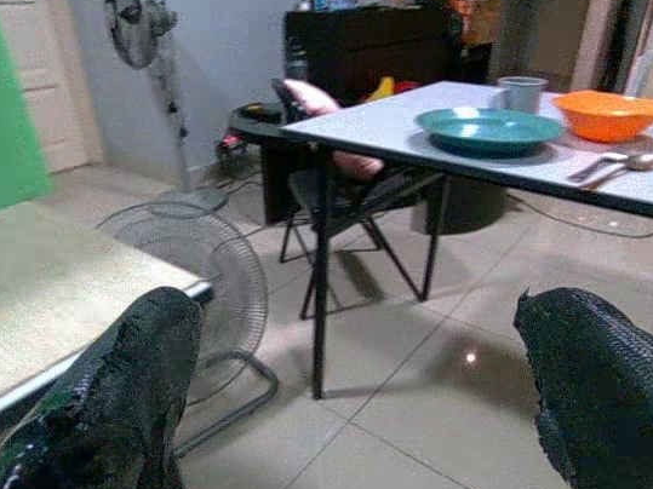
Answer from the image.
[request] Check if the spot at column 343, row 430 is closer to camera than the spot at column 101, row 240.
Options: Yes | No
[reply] No
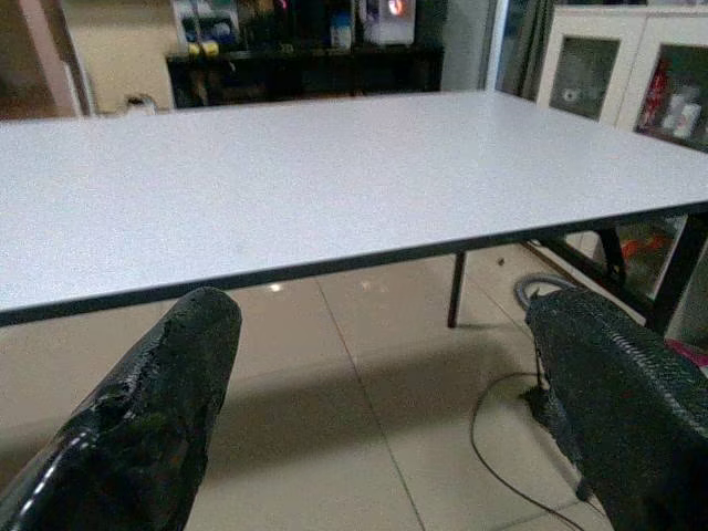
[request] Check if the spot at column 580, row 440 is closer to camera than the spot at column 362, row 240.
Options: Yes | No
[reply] Yes
